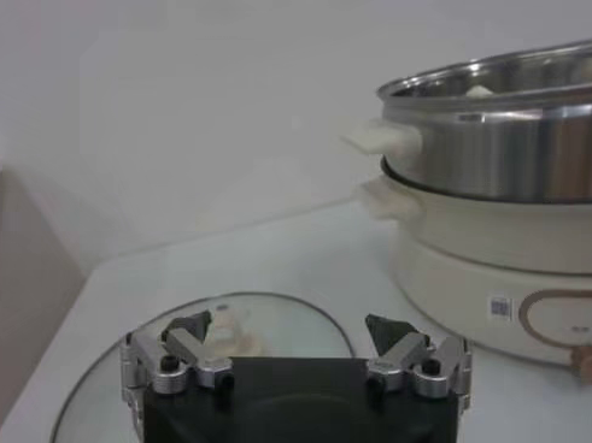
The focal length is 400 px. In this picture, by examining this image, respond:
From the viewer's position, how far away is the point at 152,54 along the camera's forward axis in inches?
22.77

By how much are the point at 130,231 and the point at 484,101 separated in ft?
1.924

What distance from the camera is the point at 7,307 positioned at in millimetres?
693

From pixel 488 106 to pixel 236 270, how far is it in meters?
0.393

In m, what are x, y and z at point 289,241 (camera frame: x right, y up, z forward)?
(-0.010, -0.031, 0.618)

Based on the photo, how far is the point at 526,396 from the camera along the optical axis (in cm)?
31.9

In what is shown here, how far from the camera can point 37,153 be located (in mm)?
603

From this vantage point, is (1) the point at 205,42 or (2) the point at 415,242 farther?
(1) the point at 205,42

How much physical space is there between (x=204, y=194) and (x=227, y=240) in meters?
0.089

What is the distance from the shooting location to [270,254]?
1.933 ft

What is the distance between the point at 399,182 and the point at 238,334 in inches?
8.14

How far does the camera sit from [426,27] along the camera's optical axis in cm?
63.0

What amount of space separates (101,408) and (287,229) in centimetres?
37.2

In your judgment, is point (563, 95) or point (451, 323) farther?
point (451, 323)

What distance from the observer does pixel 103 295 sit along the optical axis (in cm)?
56.4

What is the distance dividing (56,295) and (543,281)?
2.444ft

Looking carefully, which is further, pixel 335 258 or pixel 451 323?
pixel 335 258

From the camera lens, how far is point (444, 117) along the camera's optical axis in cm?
29.4

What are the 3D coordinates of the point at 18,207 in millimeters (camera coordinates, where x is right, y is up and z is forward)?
(-461, 23, 629)

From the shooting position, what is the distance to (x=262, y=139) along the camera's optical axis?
0.652 metres

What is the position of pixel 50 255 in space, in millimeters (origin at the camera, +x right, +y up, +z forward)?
(-432, -60, 669)

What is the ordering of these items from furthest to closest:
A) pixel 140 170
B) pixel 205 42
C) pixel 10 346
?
pixel 10 346
pixel 140 170
pixel 205 42

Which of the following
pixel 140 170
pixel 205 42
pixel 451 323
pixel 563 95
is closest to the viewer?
pixel 563 95
